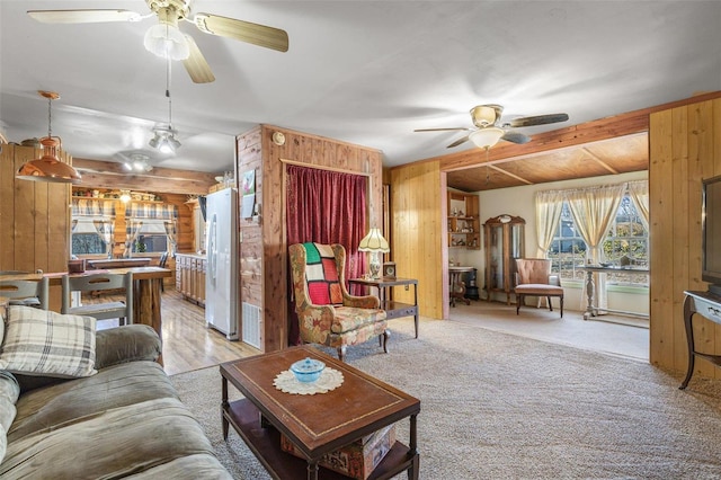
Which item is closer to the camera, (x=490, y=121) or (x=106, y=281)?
(x=106, y=281)

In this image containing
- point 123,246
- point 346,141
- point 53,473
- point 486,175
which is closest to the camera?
point 53,473

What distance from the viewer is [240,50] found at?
7.27 feet

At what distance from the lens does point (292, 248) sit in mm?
3590

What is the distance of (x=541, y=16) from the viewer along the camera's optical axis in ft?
6.30

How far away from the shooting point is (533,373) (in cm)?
295

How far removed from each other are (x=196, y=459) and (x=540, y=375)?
279 cm

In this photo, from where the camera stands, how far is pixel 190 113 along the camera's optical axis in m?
3.31

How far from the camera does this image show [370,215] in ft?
15.5

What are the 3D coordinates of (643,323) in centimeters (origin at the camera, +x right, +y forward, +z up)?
(402, 473, -119)

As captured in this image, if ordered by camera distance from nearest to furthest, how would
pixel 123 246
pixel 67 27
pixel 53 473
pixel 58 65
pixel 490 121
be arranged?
pixel 53 473, pixel 67 27, pixel 58 65, pixel 490 121, pixel 123 246

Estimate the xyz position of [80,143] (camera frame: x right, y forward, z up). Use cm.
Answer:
(-375, 446, 129)

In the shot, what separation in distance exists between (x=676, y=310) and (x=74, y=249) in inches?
412

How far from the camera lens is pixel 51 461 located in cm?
109

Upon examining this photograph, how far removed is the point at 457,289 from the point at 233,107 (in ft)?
16.6

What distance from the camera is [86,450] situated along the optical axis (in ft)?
3.74

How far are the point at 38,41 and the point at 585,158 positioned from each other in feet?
19.7

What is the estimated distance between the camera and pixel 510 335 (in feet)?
13.6

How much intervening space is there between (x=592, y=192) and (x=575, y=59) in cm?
400

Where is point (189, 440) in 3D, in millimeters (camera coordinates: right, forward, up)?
(-634, 1238, -742)

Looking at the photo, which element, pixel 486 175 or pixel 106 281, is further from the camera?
pixel 486 175

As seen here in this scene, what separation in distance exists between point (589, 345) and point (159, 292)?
14.8 ft

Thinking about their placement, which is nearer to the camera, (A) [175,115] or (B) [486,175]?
(A) [175,115]
